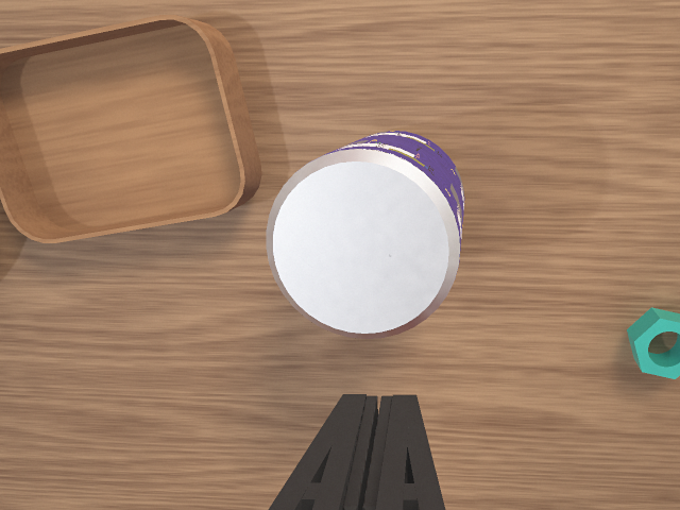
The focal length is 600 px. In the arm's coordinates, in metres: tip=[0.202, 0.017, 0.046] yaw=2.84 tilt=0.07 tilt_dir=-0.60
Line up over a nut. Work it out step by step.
Nut: at (672, 357)
Where the gripper would land: (426, 265)
Error right in the image ≈ 0.128 m
Error up in the image ≈ -0.081 m
Image right, in the arm's axes = (cos(yaw), sin(yaw)) = (cos(2.84), sin(2.84)) = (-0.955, 0.297)
Image up, in the arm's axes = (-sin(yaw), cos(yaw)) = (-0.297, -0.955)
Move = error right * image right + error up * image up = 0.128 * (-0.955, 0.297) + (-0.081) * (-0.297, -0.955) = (-0.098, 0.115) m
New position = tip + move = (0.202, 0.017) + (-0.098, 0.115) = (0.104, 0.132) m
Length of the move = sqrt((-0.098)^2 + 0.115^2) = 0.151 m
Lined up before the move (within 0.02 m)? 0.151 >= 0.02, so no
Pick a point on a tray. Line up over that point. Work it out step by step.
Tray: at (117, 129)
Where the gripper would land: (426, 265)
Error right in the image ≈ -0.177 m
Error up in the image ≈ 0.042 m
Image right, in the arm's axes = (cos(yaw), sin(yaw)) = (cos(2.84), sin(2.84)) = (-0.955, 0.297)
Image up, in the arm's axes = (-sin(yaw), cos(yaw)) = (-0.297, -0.955)
Move = error right * image right + error up * image up = -0.177 * (-0.955, 0.297) + 0.042 * (-0.297, -0.955) = (0.157, -0.093) m
New position = tip + move = (0.202, 0.017) + (0.157, -0.093) = (0.359, -0.076) m
Length of the move = sqrt(0.157^2 + (-0.093)^2) = 0.182 m
Lined up before the move (within 0.02 m)? 0.182 >= 0.02, so no
